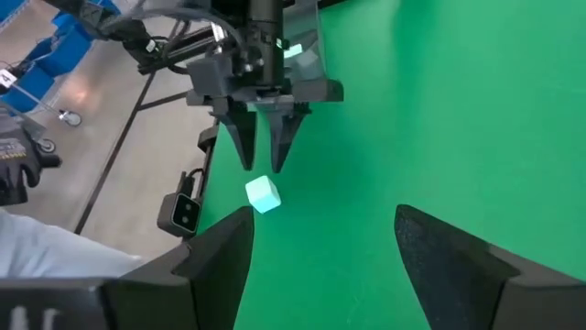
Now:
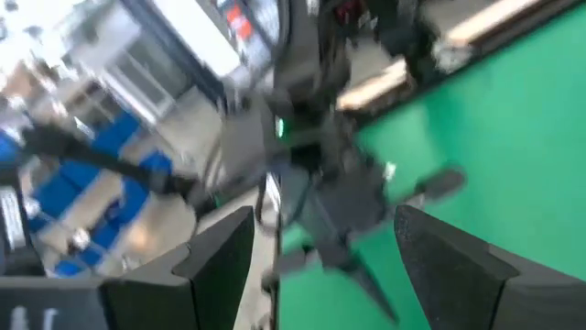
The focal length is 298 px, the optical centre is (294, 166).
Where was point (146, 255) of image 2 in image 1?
[86, 110]
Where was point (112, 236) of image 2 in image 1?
[46, 85]
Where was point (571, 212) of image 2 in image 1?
[479, 113]
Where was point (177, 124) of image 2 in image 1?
out of view
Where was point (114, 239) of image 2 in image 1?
[49, 90]
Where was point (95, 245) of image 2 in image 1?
[25, 92]
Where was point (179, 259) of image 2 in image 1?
on the gripper
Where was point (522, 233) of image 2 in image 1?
[435, 125]
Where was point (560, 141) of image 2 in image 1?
[501, 51]
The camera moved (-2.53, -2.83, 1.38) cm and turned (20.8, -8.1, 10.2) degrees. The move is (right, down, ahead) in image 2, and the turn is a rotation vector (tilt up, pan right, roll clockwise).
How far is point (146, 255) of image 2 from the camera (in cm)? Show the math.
Same point in image 1: (86, 110)
Lens distortion: small
Corrected for the turn = (86, 110) rotated by (-20.8, 8.1, -10.2) degrees = (143, 251)
Shift in y = 251 - 255 = -4 px, too small to triangulate
Estimated depth ≈ 299.3 cm
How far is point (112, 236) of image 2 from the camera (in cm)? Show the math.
Same point in image 1: (46, 85)
Lens distortion: small
Corrected for the turn = (46, 85) rotated by (-20.8, 8.1, -10.2) degrees = (111, 234)
Shift in y = 234 - 236 = -2 px, too small to triangulate
Estimated depth ≈ 294.6 cm
